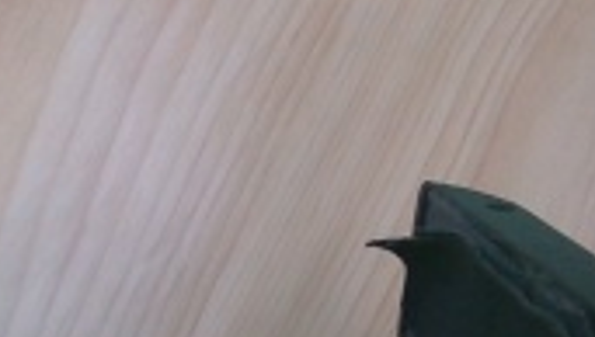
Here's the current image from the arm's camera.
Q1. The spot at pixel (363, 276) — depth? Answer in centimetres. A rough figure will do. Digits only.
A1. 16

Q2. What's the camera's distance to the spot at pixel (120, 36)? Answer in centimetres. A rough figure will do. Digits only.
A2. 19

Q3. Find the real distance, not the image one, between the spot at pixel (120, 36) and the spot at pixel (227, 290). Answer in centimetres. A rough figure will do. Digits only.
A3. 7

